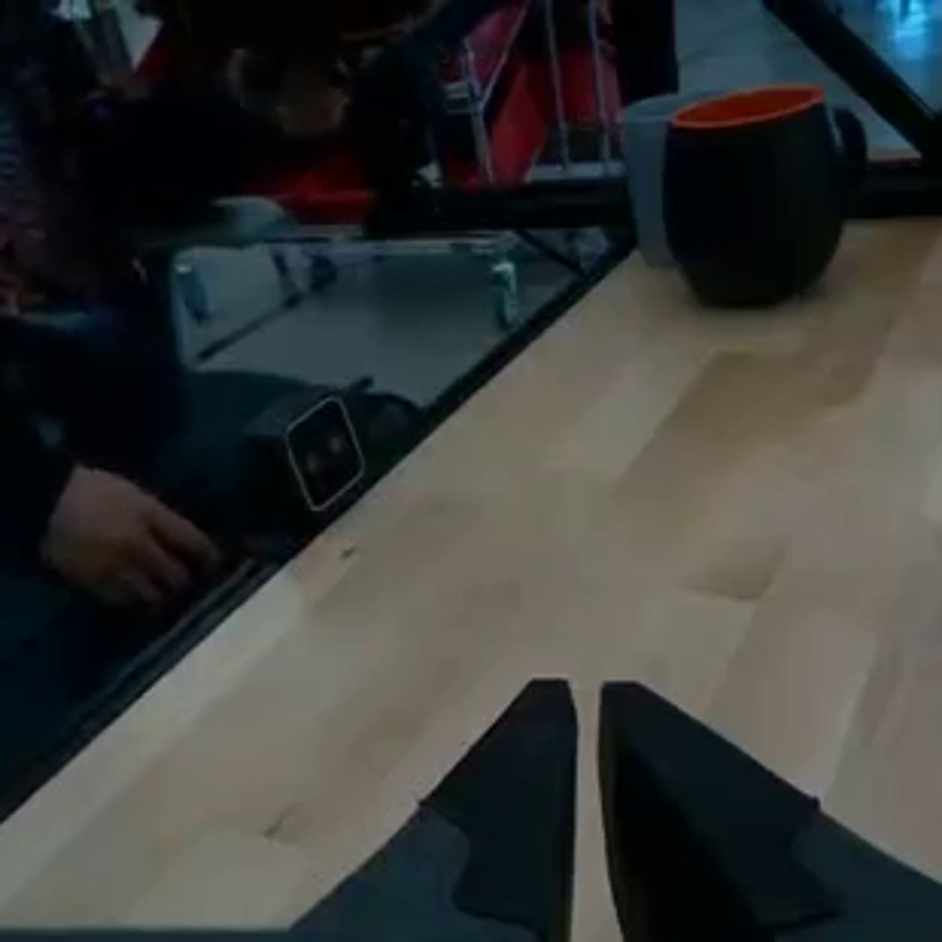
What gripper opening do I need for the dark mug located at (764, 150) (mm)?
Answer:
Around 114 mm, I'd say.
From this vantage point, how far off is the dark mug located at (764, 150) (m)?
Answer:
The depth is 0.560 m.
